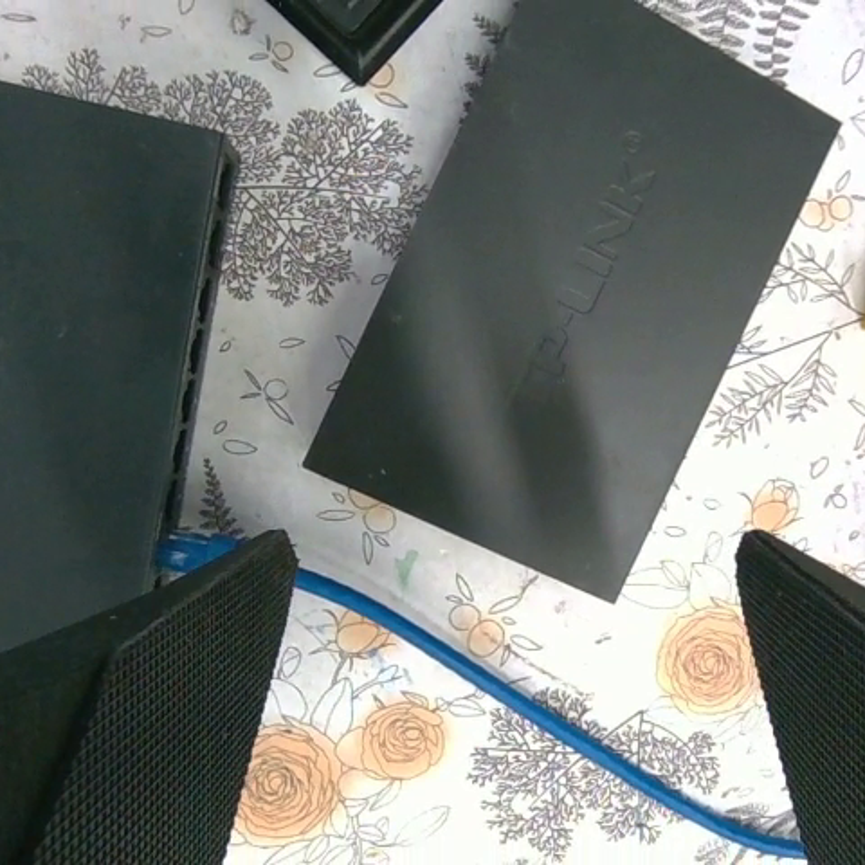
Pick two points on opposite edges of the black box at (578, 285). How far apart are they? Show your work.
True size ~ 9.8 cm
Edge pixels: (421, 211), (729, 357)
Size in the image = sqrt((729 - 421)**2 + (357 - 211)**2) = 341 px
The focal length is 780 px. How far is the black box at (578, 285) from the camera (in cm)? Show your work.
Distance from the camera = focal length * true size / size in the image = 780 * 9.8 / 341 = 22.4 cm
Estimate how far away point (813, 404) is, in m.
0.260
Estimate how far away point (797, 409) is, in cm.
25.9
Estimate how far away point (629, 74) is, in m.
0.217
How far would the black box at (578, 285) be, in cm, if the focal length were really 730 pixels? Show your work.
Distance from the camera = focal length * true size / size in the image = 730 * 9.8 / 341 = 21.0 cm
